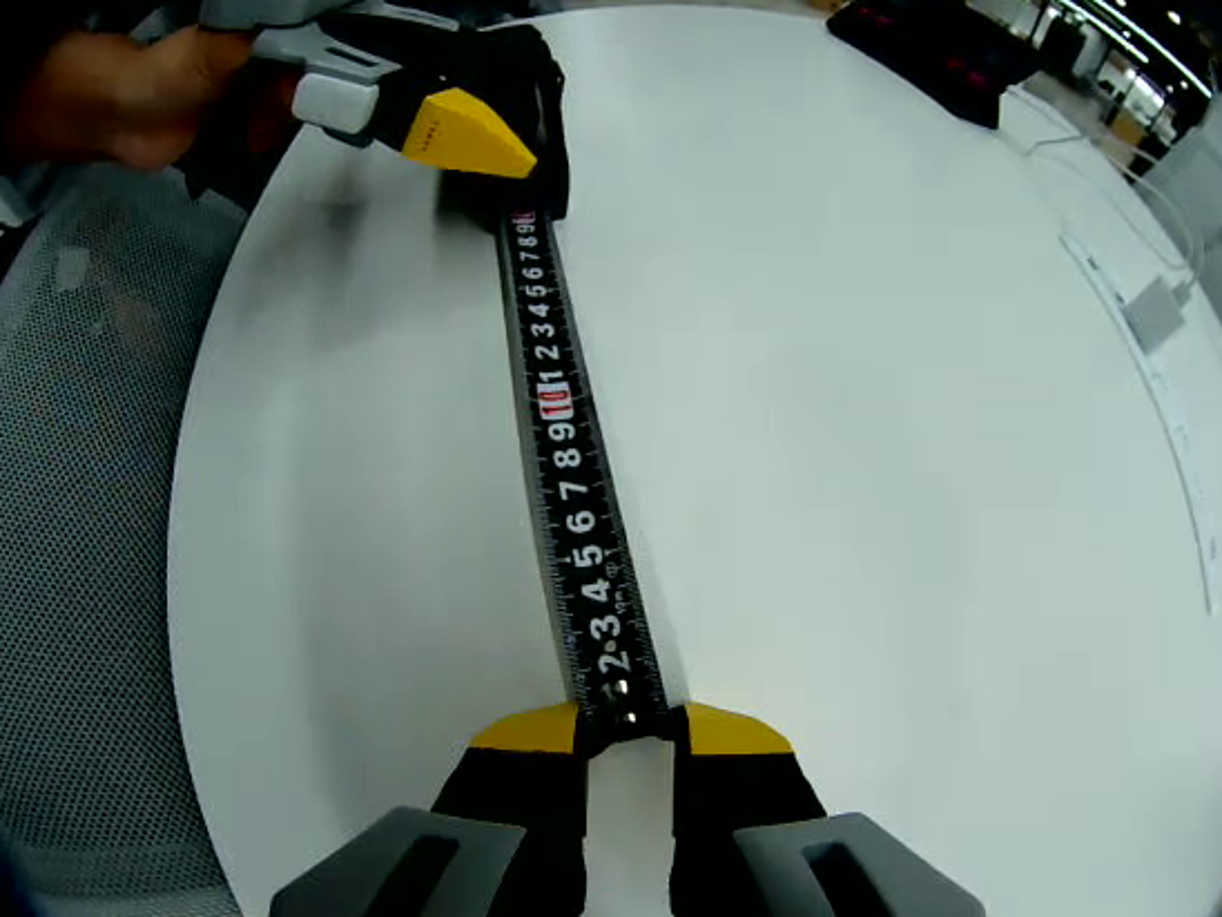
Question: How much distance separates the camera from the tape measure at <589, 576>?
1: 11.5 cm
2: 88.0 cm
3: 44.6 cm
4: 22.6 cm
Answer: 1

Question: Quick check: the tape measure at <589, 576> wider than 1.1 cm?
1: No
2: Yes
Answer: 2

